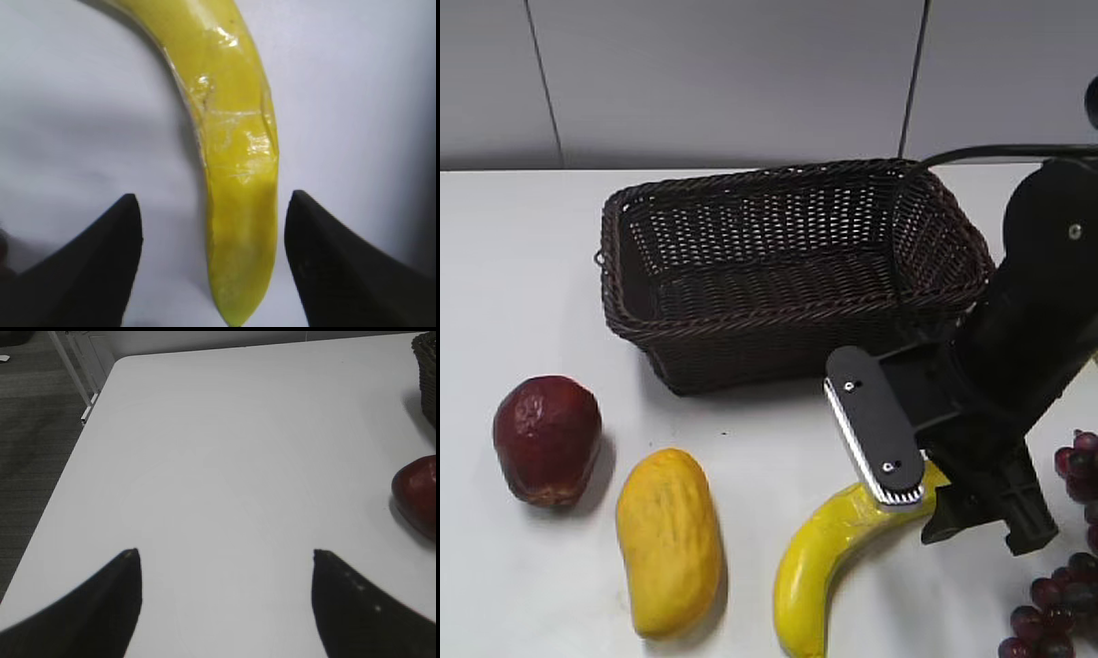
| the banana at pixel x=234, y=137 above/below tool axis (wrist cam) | 1.1 inches up |
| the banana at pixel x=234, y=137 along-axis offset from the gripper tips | 0.4 inches |
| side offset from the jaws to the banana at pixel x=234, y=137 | 0.3 inches right |
